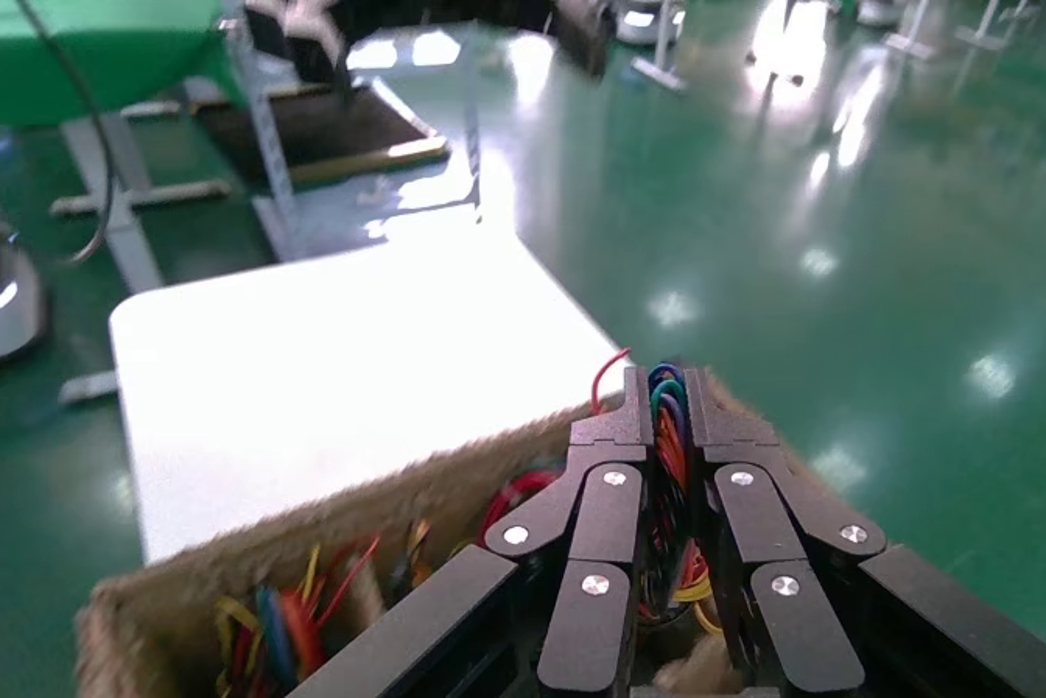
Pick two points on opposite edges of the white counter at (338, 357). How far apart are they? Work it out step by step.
Physical size ≈ 57.3 cm
Opposite edges: (127, 436), (553, 278)
Apparent size = √((553 − 127)² + (436 − 278)²) = 454 px
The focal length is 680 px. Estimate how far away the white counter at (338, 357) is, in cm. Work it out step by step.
Depth = focal length × physical size ÷ apparent size = 680 × 57.3 ÷ 454 = 85.8 cm
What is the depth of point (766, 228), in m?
2.535
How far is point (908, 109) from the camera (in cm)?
349.2
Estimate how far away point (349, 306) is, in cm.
96.1
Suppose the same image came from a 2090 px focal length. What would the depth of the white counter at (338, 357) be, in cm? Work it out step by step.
Depth = focal length × physical size ÷ apparent size = 2090 × 57.3 ÷ 454 = 263.8 cm
